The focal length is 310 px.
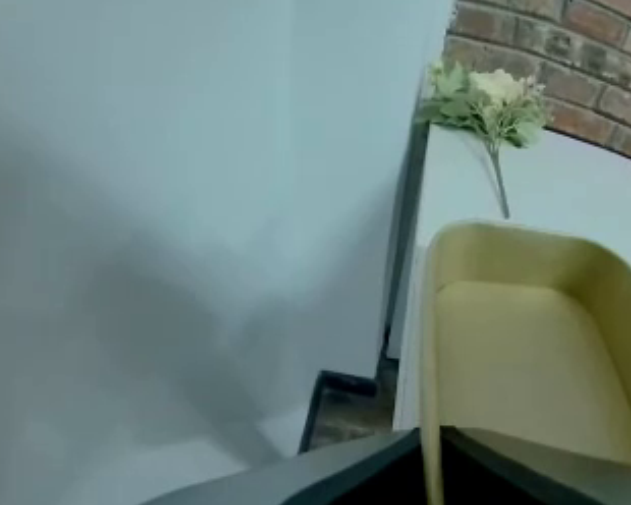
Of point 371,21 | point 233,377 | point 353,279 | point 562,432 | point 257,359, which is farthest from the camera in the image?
point 353,279

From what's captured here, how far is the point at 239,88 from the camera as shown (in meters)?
0.290

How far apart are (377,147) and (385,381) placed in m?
0.722

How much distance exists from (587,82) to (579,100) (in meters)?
0.036

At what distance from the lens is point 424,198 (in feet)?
0.828

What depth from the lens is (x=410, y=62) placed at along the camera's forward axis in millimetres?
320

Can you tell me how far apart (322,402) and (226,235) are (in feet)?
2.294

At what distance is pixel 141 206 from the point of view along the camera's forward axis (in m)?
0.214

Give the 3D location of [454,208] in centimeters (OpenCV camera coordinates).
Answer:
(11.4, -3.9, 23.9)

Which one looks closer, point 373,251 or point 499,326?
point 499,326

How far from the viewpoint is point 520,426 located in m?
0.106

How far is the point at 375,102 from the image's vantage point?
0.363 meters

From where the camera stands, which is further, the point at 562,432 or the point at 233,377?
the point at 233,377

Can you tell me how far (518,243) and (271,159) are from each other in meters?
0.320

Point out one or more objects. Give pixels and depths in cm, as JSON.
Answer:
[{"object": "container", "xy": [536, 359], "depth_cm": 12.3}]

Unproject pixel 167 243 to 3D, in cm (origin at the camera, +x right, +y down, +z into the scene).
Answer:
(-11.5, -0.8, 24.6)

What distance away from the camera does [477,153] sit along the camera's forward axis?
322 mm

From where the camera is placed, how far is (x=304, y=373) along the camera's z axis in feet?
2.318
